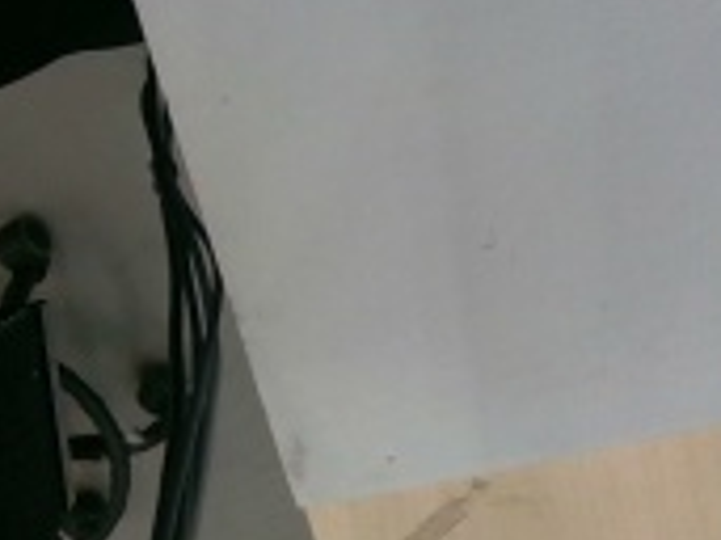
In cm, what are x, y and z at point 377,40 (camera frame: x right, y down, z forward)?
(0.6, -8.0, 31.9)

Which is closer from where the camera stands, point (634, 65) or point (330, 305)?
point (634, 65)

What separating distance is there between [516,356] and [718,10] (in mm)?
153

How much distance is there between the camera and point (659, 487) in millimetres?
435

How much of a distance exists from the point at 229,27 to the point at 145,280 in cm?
85.0

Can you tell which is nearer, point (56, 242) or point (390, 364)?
point (390, 364)

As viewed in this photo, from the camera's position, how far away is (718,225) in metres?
0.356

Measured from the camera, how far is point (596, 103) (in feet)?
1.093

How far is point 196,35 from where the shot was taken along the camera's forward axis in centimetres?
31.4

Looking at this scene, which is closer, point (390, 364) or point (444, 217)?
point (444, 217)

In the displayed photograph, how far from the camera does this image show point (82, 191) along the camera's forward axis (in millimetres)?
1081

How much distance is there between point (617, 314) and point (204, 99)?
0.183 m

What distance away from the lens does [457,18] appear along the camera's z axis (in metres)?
0.318

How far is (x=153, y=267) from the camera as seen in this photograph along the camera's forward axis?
112.6 centimetres

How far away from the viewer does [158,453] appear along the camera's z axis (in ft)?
4.066

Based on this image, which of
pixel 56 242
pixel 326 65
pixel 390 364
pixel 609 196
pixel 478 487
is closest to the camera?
pixel 326 65

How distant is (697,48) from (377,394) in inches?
7.19

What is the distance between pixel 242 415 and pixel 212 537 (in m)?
0.212

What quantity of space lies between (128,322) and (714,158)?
0.918 meters

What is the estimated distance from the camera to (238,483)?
1.288 meters

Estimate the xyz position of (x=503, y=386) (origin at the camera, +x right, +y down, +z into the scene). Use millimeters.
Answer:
(60, 49, 382)

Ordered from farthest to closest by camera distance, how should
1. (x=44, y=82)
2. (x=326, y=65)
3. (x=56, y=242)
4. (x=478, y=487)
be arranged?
(x=56, y=242) → (x=44, y=82) → (x=478, y=487) → (x=326, y=65)

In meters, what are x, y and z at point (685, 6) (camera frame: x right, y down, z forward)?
(0.115, -0.093, 0.321)
